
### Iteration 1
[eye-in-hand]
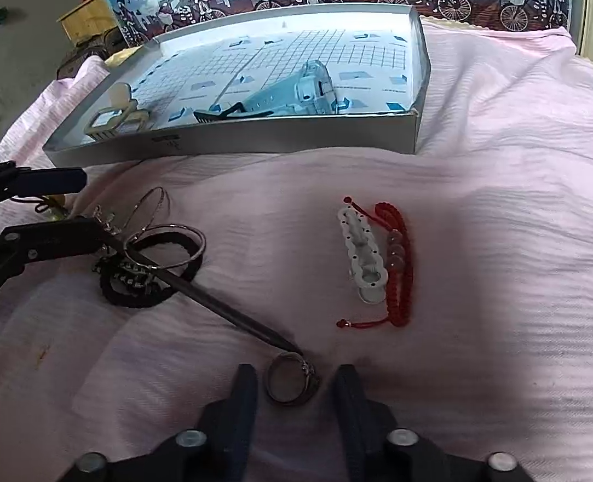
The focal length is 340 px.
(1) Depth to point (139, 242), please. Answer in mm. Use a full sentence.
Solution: The z-distance from the camera to point (139, 242) is 185mm.
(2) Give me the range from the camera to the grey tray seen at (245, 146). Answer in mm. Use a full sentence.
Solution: Relative to the camera, the grey tray seen at (245, 146) sits at a depth of 209mm.

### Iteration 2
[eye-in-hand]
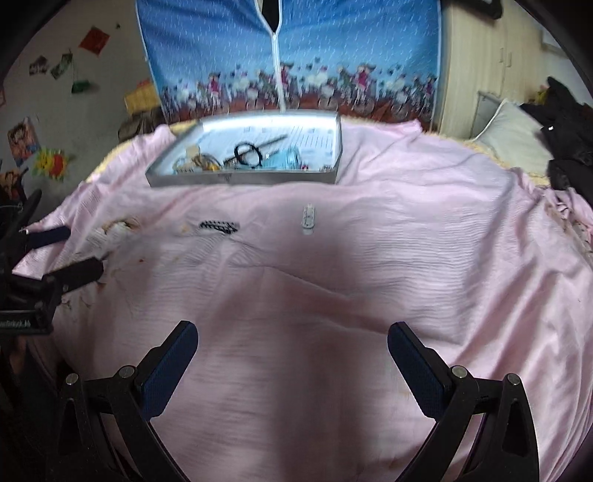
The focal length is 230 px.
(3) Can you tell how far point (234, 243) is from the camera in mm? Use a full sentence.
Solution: Point (234, 243) appears at a camera distance of 236mm.
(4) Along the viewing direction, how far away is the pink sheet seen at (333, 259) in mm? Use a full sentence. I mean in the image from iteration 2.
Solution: Seen from the camera, the pink sheet seen at (333, 259) lies at a depth of 223mm.
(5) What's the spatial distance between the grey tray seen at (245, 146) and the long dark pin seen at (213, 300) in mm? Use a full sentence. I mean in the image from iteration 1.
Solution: Between the grey tray seen at (245, 146) and the long dark pin seen at (213, 300), the distance is 109mm.
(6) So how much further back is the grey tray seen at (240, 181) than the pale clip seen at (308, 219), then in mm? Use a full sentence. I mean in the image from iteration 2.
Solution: From the viewpoint, the grey tray seen at (240, 181) is farther than the pale clip seen at (308, 219) by approximately 57mm.
